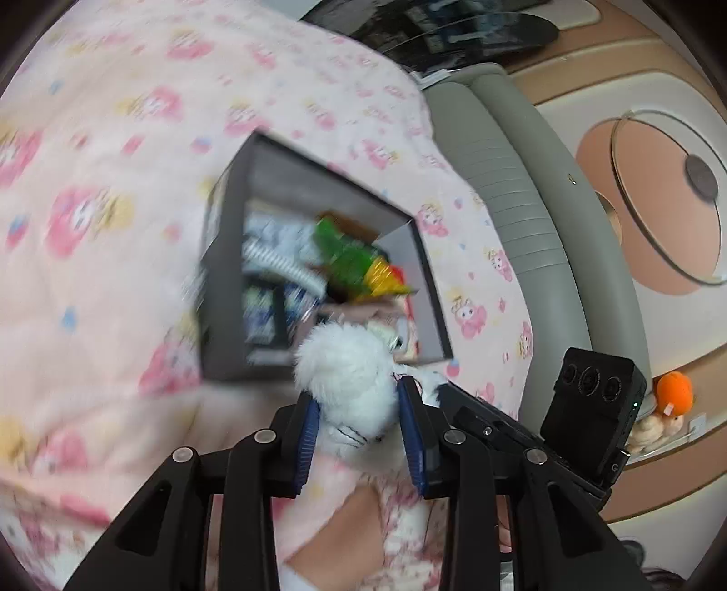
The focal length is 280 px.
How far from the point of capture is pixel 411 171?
55.4cm

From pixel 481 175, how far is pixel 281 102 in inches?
27.45

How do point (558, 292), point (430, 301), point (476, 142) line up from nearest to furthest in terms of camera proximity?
point (430, 301), point (558, 292), point (476, 142)

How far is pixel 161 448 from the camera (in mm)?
158

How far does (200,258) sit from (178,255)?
2.5cm

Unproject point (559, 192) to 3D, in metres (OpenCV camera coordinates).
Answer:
(0.657, -0.389, 0.687)

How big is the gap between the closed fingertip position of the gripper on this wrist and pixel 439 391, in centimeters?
4.5

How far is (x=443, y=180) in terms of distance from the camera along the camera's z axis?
1.976 ft

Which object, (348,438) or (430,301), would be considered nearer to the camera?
(348,438)

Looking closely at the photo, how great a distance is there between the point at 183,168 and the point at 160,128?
0.072 metres

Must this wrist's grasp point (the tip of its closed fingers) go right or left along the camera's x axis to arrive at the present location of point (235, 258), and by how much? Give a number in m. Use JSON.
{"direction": "left", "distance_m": 0.089}

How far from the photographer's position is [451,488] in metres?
0.062

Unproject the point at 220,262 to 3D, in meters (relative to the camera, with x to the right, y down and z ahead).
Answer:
(-0.114, -0.040, 0.209)

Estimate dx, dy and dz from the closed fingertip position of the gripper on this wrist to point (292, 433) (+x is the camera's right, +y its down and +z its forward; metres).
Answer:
(-0.021, 0.003, -0.051)

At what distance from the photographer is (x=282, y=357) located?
0.248 m

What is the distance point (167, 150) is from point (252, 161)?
0.136m

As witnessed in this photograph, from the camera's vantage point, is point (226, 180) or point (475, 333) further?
point (475, 333)

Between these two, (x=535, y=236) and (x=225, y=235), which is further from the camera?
(x=535, y=236)

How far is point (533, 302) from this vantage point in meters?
0.693

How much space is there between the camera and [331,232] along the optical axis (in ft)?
1.015

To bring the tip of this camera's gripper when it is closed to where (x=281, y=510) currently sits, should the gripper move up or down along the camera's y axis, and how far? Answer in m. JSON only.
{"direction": "down", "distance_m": 0.139}

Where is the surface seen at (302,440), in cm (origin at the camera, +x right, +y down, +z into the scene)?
(-1.8, 4.0, 7.9)

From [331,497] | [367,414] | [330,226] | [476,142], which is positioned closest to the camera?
[367,414]

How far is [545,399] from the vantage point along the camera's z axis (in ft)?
2.141

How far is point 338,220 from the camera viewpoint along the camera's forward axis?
0.406m

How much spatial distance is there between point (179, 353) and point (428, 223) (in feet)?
1.683

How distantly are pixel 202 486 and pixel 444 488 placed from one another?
7.0 cm
